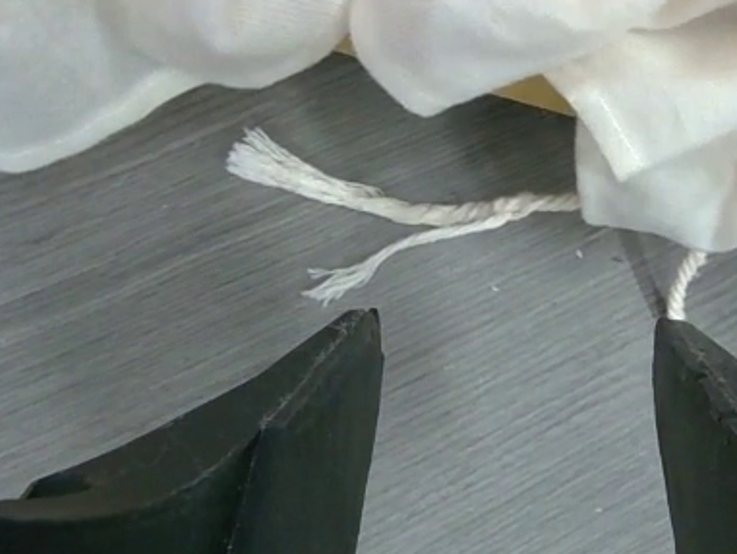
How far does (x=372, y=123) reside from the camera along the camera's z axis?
0.295 meters

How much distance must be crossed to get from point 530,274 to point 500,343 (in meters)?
0.027

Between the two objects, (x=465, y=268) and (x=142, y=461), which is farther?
(x=465, y=268)

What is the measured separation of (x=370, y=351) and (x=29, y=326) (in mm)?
174

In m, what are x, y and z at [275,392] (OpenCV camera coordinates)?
(-0.011, 0.014, 0.108)

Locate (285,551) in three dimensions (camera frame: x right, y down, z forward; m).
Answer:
(-0.008, 0.029, 0.095)

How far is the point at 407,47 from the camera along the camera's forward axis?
18.4cm

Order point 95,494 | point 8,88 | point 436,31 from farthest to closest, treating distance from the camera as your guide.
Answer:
point 8,88 → point 436,31 → point 95,494

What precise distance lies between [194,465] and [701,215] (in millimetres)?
179

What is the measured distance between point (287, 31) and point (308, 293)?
4.58 inches

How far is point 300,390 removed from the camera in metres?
0.107

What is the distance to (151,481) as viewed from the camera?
0.261 ft

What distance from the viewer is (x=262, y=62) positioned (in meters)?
0.199

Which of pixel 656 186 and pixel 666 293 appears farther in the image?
pixel 666 293

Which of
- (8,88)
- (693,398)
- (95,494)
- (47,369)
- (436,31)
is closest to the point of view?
(95,494)

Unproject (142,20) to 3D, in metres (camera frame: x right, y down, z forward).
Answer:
(-0.053, -0.061, 0.209)

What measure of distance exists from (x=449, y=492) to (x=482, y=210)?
99mm

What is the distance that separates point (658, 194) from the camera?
8.36 inches

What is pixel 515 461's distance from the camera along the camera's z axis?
296 millimetres

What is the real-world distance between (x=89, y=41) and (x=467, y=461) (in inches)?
6.97

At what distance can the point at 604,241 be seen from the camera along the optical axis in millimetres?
301

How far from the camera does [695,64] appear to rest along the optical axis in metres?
0.178

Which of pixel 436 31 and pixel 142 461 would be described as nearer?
pixel 142 461
